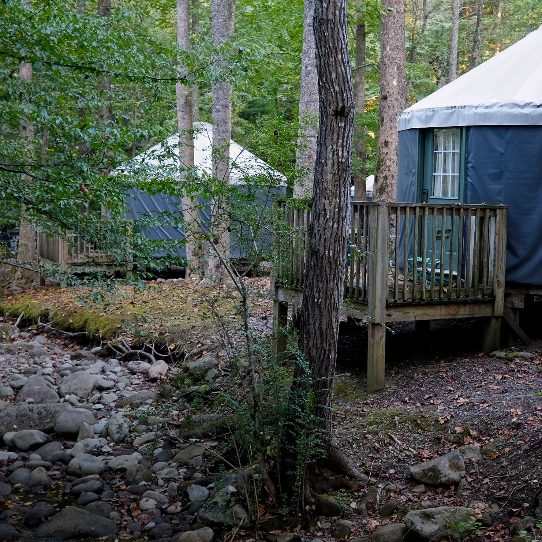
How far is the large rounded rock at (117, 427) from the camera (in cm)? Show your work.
Edges: (116, 413), (116, 442)
True span: about 25.6 cm
Span in the image = 442 - 413 = 29 px
Focal length: about 690 px
Depth = focal length * true span / span in the image = 690 * 25.6 / 29 = 609.1 cm
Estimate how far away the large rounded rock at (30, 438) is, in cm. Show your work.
Edges: (13, 443), (48, 435)
True span: about 31.1 cm
Span in the image = sqrt((48 - 13)^2 + (443 - 435)^2) = 36 px
Depth = focal length * true span / span in the image = 690 * 31.1 / 36 = 596.1 cm
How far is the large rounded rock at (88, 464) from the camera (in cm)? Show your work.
Edges: (68, 464), (104, 464)
True span: about 28.9 cm
Span in the image = 104 - 68 = 36 px
Depth = focal length * true span / span in the image = 690 * 28.9 / 36 = 553.9 cm
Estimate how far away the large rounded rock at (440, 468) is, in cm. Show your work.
Edges: (411, 477), (462, 458)
True span: about 34.6 cm
Span in the image = sqrt((462 - 411)^2 + (477 - 458)^2) = 54 px
Depth = focal length * true span / span in the image = 690 * 34.6 / 54 = 442.1 cm
